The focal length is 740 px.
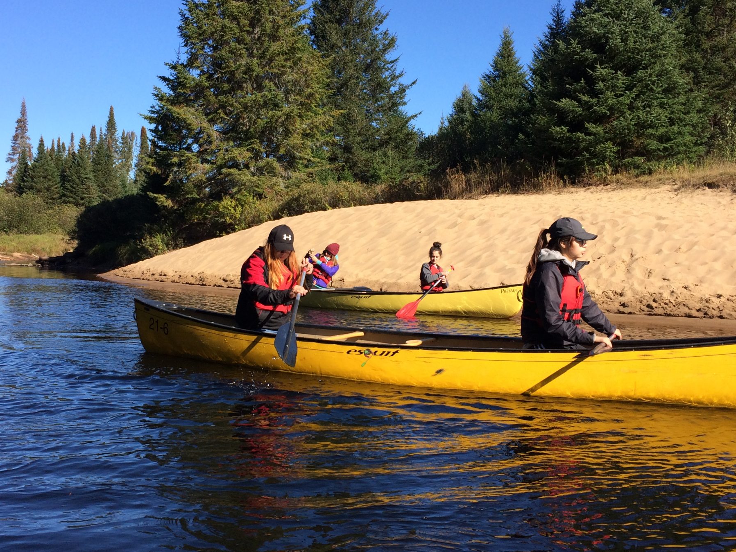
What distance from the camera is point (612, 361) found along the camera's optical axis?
7476mm

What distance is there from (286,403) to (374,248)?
14407mm

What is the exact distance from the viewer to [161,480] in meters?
5.27

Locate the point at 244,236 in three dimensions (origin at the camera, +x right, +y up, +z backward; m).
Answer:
(-4.68, 1.48, -27.88)

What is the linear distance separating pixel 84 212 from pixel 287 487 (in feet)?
155

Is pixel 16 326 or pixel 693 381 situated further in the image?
pixel 16 326

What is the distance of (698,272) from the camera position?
15.3 m

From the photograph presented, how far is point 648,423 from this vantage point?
7.17m

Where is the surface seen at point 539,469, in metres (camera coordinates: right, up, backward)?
(1.30, -1.47, -5.74)

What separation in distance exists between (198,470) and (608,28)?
69.4 feet

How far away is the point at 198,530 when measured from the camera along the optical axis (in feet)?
14.4

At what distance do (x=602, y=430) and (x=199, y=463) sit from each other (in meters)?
3.63

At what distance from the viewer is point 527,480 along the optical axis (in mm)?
5490

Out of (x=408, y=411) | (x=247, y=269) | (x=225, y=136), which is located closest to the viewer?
(x=408, y=411)

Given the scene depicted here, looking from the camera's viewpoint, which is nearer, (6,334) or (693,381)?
(693,381)

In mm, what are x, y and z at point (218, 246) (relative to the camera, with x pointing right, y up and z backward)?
(-5631, 1121, -27788)

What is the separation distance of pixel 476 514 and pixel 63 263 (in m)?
44.0

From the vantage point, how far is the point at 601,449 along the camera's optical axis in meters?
6.30

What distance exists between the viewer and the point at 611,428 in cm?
697

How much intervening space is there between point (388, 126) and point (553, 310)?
3603 cm

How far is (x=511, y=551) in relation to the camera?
4.23 m

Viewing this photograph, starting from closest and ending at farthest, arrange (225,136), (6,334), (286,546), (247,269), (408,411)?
(286,546) → (408,411) → (247,269) → (6,334) → (225,136)

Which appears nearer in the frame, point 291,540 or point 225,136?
point 291,540
